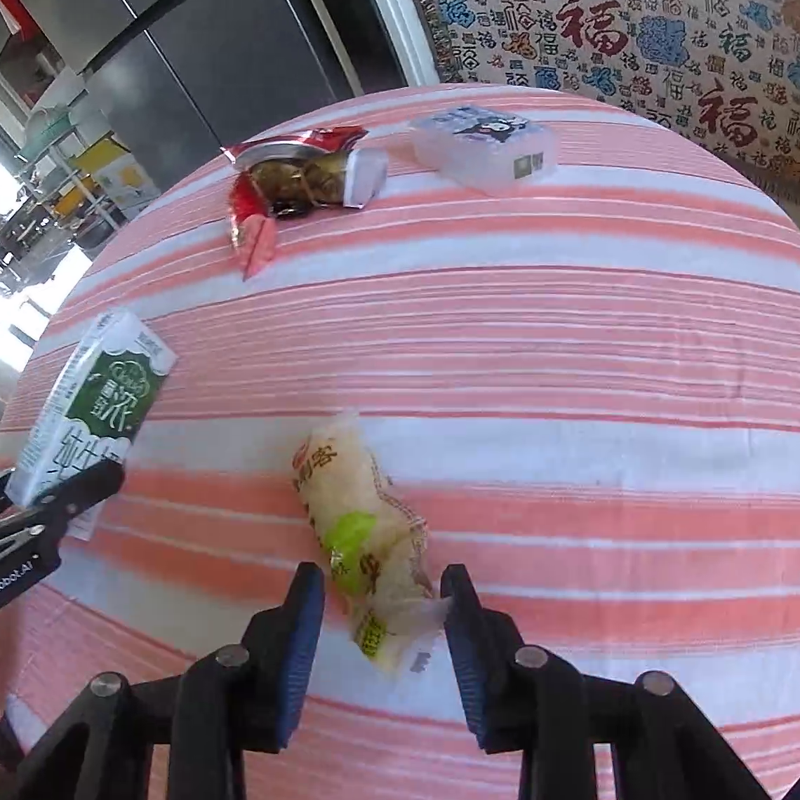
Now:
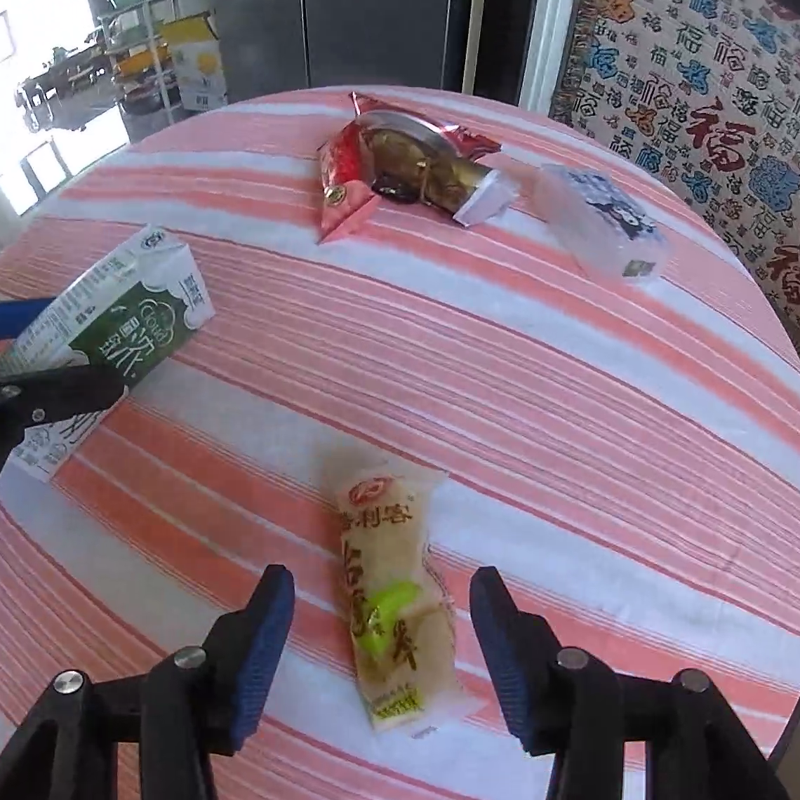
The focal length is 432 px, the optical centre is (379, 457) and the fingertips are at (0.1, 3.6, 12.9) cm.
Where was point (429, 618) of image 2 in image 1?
[397, 546]
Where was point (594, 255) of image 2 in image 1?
[480, 174]
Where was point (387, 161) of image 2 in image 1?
[273, 188]
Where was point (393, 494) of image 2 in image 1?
[316, 442]
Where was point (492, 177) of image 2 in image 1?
[354, 154]
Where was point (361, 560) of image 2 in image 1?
[310, 511]
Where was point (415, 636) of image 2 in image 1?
[384, 566]
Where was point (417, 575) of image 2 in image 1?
[367, 505]
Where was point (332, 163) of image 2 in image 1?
[232, 212]
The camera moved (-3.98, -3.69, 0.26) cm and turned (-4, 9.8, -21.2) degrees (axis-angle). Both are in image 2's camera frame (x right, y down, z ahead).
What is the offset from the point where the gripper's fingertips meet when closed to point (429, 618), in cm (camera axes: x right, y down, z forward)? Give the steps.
Same point in image 1: (397, 546)
Lens distortion: small
Without the rotation = (397, 546) rotated by (4, -9.8, 21.2) degrees = (297, 503)
Disparity in x = 297 − 429 = -132 px
Pixels from centre = 297 − 379 = -82 px
Depth = (focal length × move right − pixels from centre × move ahead) / disparity = (432 × (-3.98) − (-82) × 0.26) / (-132) = (-1719.36 − (-21.32)) / (-132) = -1698.04 / (-132) = 12.9 cm
Right of the camera ≈ 1.6 cm
Down from the camera ≈ 5.1 cm
From the fingertips = (right, down, depth) − fingertips = (1.6, 5.1, 12.9) − (0.1, 3.6, 12.9) = (1.5, 1.5, 0.0) cm
Between the fingers? maybe
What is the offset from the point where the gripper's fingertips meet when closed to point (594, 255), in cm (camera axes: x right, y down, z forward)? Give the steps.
Same point in image 1: (480, 174)
Lens distortion: large, but it has little effect on this depth
Without the rotation = (480, 174) rotated by (4, -9.8, 21.2) degrees = (509, 187)
Disparity in x = 509 − 594 = -85 px
Pixels from centre = 509 − 379 = 130 px
Depth = (focal length × move right − pixels from centre × move ahead) / disparity = (432 × (-3.98) − 130 × 0.26) / (-85) = (-1719.36 − 33.8) / (-85) = -1753.16 / (-85) = 20.6 cm
Right of the camera ≈ 12.3 cm
Down from the camera ≈ -11.5 cm
From the fingertips = (right, down, depth) − fingertips = (12.3, -11.5, 20.6) − (0.1, 3.6, 12.9) = (12.2, -15.1, 7.7) cm
Between the fingers? no
